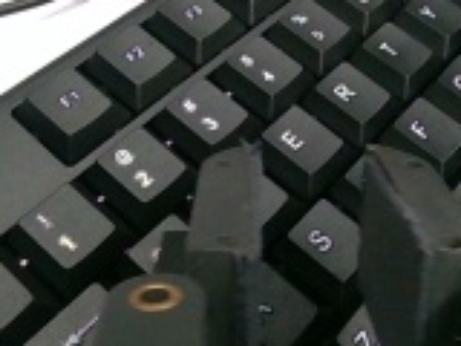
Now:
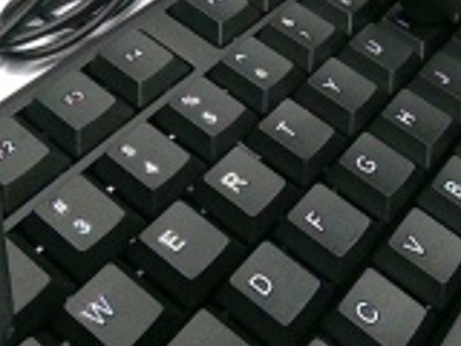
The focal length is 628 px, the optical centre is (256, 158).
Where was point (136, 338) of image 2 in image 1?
[266, 219]
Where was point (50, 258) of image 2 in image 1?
[179, 150]
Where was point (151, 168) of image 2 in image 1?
[268, 77]
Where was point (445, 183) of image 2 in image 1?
out of view
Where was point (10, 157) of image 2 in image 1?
[140, 61]
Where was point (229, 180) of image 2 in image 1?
[339, 90]
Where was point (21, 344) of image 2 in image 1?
[165, 219]
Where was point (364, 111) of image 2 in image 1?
[459, 36]
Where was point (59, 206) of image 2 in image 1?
[188, 105]
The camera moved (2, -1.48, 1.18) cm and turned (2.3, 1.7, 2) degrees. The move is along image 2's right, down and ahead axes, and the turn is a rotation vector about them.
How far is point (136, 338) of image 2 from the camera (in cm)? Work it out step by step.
In image 1: (266, 219)
Lens distortion: small
With the camera's turn undone = (266, 219) rotated by (-2.3, -1.7, -2) degrees = (250, 244)
Parallax in x = 250 − 136 = 114 px
Pixels from centre = 250 − 256 = -6 px
Depth = (focal length × move right − pixels from centre × move ahead) ÷ parallax = (628 × 2 − (-6) × 1.18) ÷ 114 = (1256 − (-7.08)) ÷ 114 = 1263.08 ÷ 114 = 11.1 cm
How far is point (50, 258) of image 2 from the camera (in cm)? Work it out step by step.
In image 1: (179, 150)
Lens distortion: small
With the camera's turn undone = (179, 150) rotated by (-2.3, -1.7, -2) degrees = (160, 178)
Parallax in x = 160 − 50 = 110 px
Pixels from centre = 160 − 256 = -96 px
Depth = (focal length × move right − pixels from centre × move ahead) ÷ parallax = (628 × 2 − (-96) × 1.18) ÷ 110 = (1256 − (-113.28)) ÷ 110 = 1369.28 ÷ 110 = 12.4 cm
